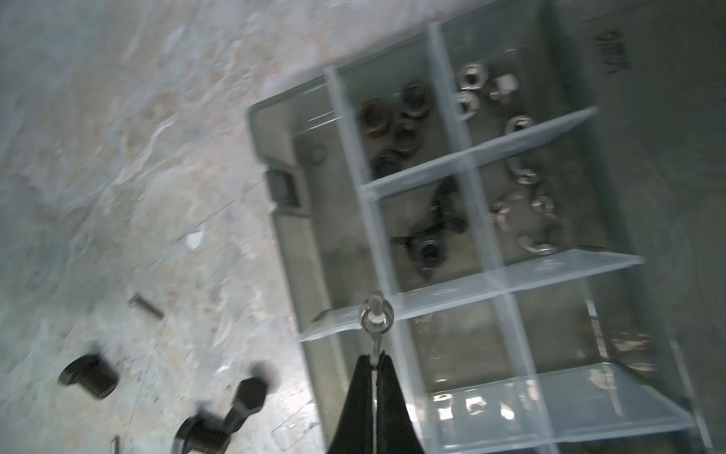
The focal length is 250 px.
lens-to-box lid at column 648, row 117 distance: 5.6 inches
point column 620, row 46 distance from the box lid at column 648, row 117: 1.7 inches
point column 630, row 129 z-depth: 5.6 inches
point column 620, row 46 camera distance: 5.8 inches
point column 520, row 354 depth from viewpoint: 5.8 inches
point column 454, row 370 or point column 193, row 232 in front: Point column 454, row 370
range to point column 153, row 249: 9.6 inches
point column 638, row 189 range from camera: 5.5 inches
